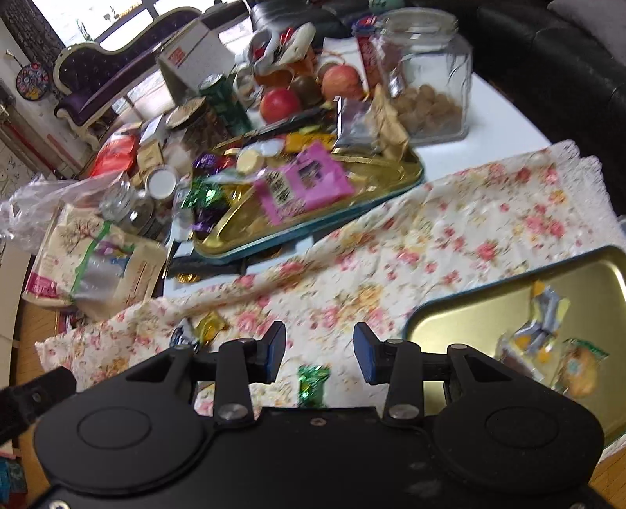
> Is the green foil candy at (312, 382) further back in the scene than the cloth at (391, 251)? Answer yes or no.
No.
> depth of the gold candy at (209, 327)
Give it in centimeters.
33.4 cm.
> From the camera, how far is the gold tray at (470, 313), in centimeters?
26.9 cm.
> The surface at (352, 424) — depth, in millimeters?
54 mm.
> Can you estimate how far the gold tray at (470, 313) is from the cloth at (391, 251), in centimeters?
11.5 cm.
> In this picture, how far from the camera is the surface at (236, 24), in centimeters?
149.3 cm.
